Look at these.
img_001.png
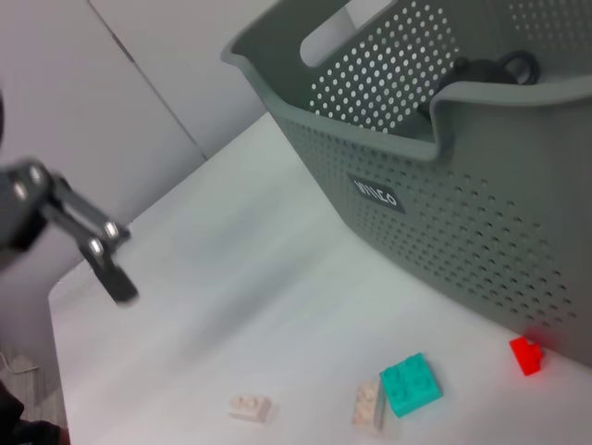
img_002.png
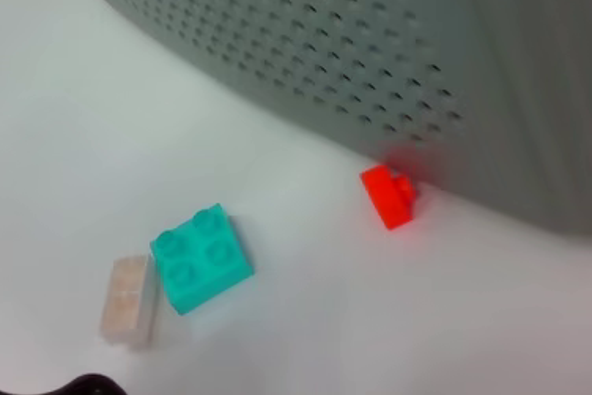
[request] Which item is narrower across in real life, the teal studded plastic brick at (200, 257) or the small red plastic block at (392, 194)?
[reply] the small red plastic block
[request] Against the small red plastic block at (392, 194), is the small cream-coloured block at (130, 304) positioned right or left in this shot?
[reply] left
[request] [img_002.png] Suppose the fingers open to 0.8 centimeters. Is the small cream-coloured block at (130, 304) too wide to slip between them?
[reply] yes
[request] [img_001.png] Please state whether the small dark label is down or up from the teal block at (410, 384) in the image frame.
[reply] up
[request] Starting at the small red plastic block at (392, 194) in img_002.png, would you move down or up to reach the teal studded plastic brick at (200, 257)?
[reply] down
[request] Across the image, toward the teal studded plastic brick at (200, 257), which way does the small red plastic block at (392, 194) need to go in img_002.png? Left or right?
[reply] left
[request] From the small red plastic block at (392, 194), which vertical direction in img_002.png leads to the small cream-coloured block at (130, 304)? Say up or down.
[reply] down
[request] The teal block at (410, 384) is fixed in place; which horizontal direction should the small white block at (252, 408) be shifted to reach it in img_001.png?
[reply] right
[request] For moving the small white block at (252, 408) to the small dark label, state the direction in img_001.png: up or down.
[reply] up
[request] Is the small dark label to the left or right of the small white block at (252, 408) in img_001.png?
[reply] right
